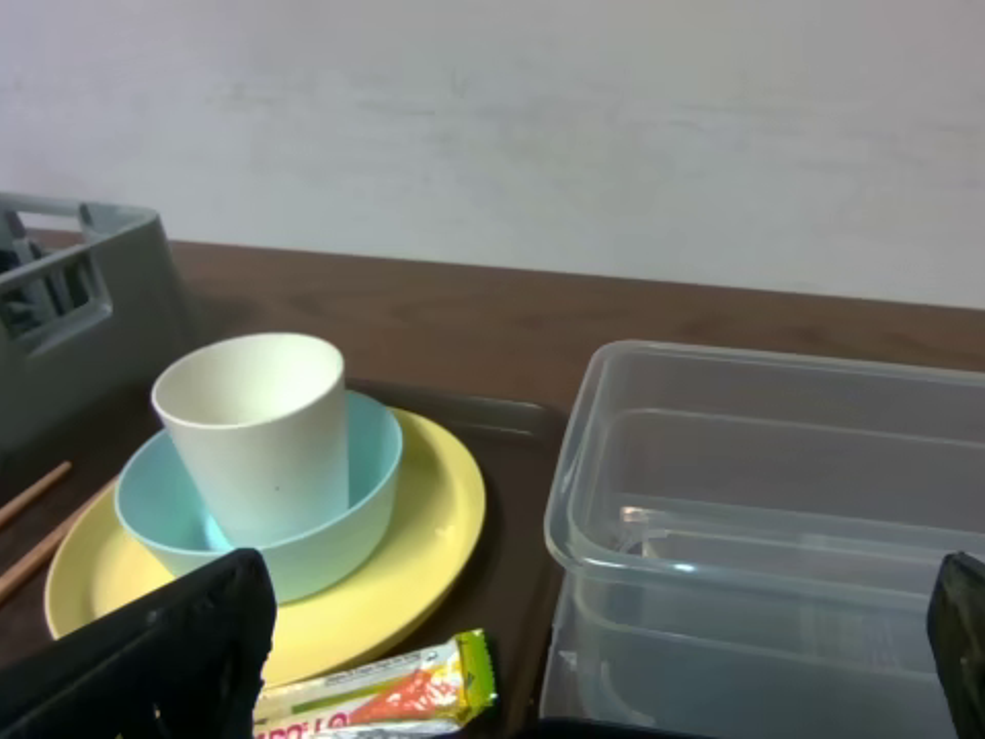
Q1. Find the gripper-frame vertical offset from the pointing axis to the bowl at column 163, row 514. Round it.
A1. 11 cm down

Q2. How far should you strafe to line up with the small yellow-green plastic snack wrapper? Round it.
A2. 7 cm left

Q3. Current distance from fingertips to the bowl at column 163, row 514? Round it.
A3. 27 cm

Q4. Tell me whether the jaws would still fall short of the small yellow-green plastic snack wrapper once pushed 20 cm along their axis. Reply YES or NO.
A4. NO

